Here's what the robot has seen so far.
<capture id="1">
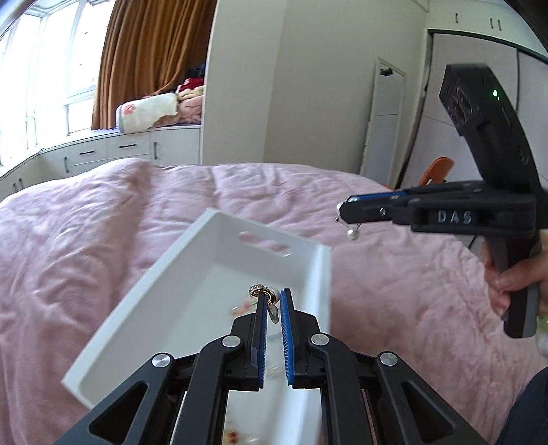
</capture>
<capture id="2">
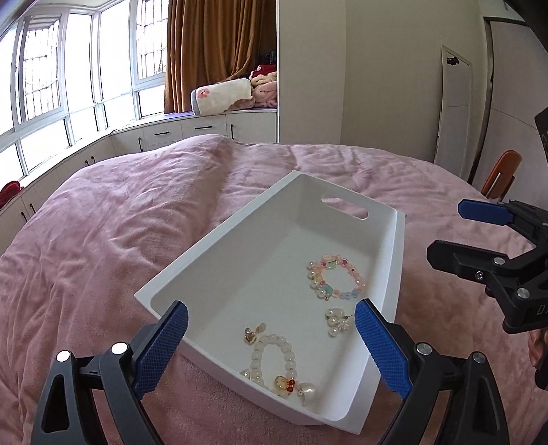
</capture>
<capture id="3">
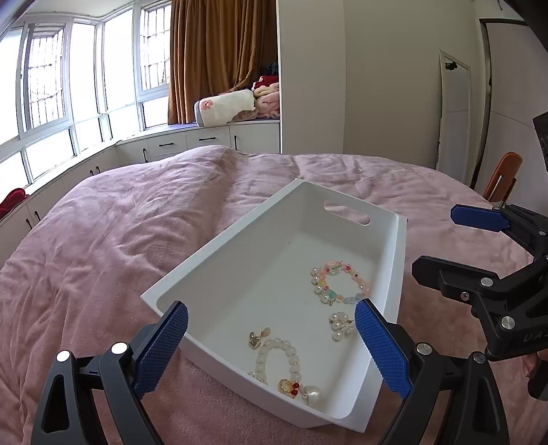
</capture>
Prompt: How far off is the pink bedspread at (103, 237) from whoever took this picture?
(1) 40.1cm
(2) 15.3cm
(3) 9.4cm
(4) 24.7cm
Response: (1) 40.1cm

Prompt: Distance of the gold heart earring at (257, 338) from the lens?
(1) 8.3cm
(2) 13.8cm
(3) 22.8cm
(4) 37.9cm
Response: (3) 22.8cm

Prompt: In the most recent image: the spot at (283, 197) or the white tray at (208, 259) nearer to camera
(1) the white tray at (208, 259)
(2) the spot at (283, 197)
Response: (1) the white tray at (208, 259)

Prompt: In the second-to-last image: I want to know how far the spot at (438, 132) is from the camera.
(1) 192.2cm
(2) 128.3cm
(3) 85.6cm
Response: (2) 128.3cm

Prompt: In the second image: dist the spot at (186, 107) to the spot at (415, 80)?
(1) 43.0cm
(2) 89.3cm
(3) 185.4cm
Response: (3) 185.4cm

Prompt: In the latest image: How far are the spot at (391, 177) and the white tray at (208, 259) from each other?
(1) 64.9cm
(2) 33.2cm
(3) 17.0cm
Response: (1) 64.9cm

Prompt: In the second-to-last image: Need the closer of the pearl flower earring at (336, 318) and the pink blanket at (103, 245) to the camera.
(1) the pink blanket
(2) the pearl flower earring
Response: (2) the pearl flower earring

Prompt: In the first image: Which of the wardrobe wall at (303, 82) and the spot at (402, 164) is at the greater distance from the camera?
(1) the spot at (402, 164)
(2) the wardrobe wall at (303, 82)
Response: (1) the spot at (402, 164)

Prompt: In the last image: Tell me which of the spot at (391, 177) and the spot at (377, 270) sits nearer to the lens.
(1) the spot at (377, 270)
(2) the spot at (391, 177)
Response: (1) the spot at (377, 270)

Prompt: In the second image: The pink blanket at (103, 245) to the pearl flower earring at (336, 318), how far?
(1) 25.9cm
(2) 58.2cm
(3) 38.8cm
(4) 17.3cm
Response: (3) 38.8cm

